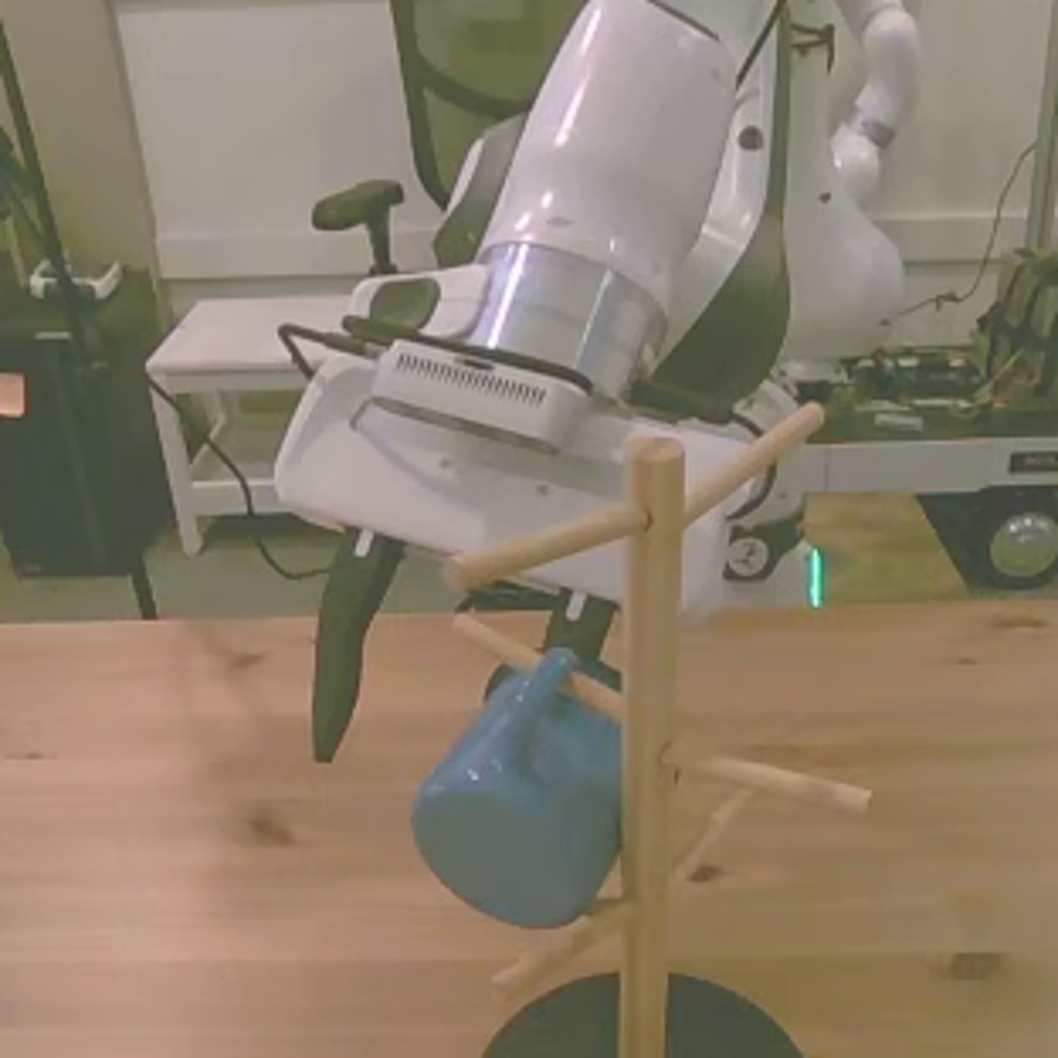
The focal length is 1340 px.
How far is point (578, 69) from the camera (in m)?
0.554
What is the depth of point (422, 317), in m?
0.562
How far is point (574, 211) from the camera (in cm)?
54.5
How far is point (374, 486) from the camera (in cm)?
57.3
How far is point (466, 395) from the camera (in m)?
0.561
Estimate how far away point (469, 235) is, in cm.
61.1
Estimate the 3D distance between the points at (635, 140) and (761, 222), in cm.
15.6
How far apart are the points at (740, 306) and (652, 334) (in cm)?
10.5
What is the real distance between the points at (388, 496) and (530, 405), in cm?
7.3
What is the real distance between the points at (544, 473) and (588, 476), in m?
0.018
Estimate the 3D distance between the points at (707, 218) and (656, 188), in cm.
12.2
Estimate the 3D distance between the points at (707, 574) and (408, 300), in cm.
17.4
